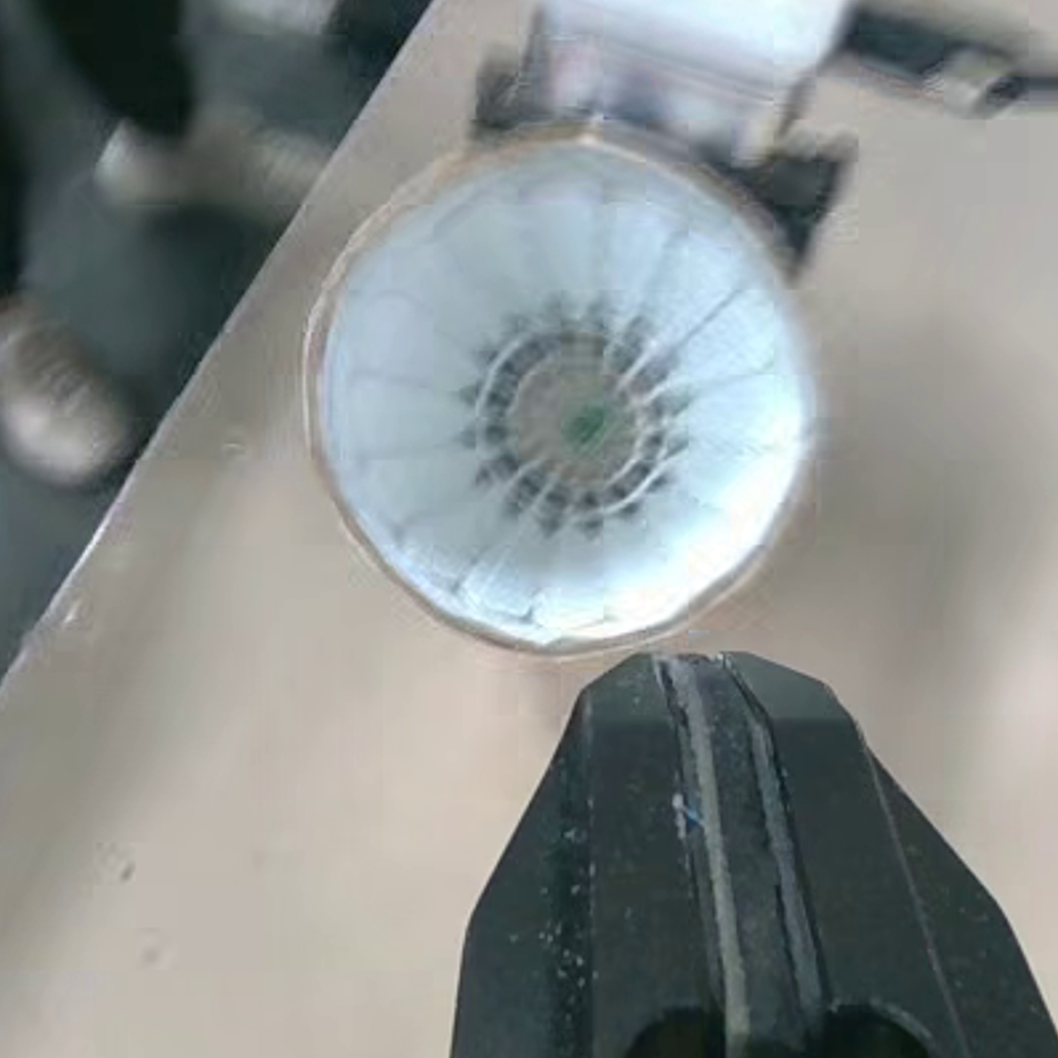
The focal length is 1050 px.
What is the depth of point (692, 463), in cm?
18.7
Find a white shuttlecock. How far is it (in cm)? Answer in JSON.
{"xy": [564, 389], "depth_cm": 19.0}
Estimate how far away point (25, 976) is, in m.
0.207
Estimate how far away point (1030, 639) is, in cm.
27.1
